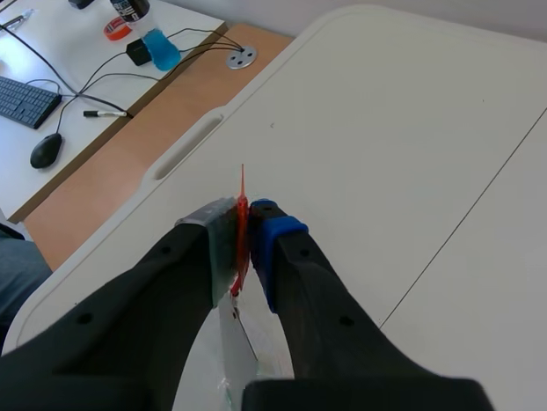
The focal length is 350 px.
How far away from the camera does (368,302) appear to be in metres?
0.248

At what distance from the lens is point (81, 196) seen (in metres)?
0.742

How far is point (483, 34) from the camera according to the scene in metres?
0.339

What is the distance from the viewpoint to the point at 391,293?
0.808 feet

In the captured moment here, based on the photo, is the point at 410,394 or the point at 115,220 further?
the point at 115,220

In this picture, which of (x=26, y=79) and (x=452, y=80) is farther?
(x=26, y=79)

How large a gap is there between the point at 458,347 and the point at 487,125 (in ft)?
0.609

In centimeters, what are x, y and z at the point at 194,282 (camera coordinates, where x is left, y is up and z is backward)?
(2.2, -2.1, -9.5)

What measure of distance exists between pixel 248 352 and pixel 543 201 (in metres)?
0.243

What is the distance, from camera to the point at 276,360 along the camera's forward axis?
0.243 meters

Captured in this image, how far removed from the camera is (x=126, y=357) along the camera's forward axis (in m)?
0.066

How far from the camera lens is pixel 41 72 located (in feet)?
3.494

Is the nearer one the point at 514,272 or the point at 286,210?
the point at 514,272

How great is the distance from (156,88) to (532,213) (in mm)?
827

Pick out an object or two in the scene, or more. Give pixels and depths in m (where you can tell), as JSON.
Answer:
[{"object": "keyboard", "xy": [23, 99], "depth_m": 0.988}, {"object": "mouse", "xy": [45, 149], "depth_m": 0.815}, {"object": "plate", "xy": [236, 341]}]

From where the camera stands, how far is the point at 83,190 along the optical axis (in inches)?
29.53

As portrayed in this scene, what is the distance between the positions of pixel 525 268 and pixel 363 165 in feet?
0.469

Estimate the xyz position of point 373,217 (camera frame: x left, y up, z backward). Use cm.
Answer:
(-8.1, -1.0, -27.9)
